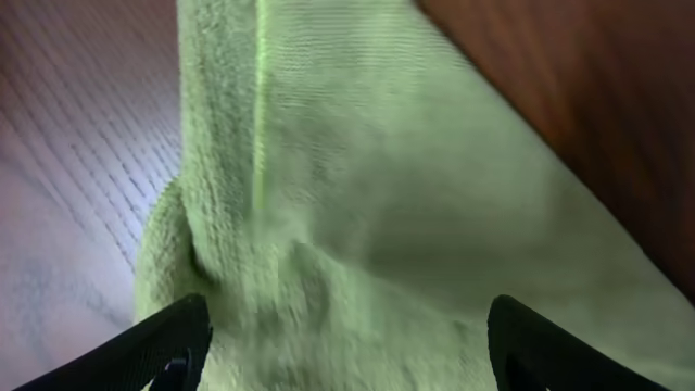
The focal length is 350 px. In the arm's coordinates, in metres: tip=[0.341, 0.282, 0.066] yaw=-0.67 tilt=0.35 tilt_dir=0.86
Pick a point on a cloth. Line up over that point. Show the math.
Cloth: pixel (358, 206)
Spot straight below the gripper: (342, 253)
Error right in the picture ≈ 0.008 m
Error up in the picture ≈ 0.023 m
Picture right, in the arm's axes = (cos(yaw), sin(yaw)) = (cos(-0.67), sin(-0.67)) = (0.784, -0.621)
Picture up, in the arm's axes = (-sin(yaw), cos(yaw)) = (0.621, 0.784)
Move = error right × picture right + error up × picture up = 0.008 × (0.784, -0.621) + 0.023 × (0.621, 0.784) = (0.021, 0.013) m
Target = tip + move = (0.341, 0.282) + (0.021, 0.013) = (0.362, 0.295) m
Distance to move = √(0.021² + 0.013²) = 0.025 m
Already lined up (within 0.02 m)? 0.025 ≥ 0.02, so no
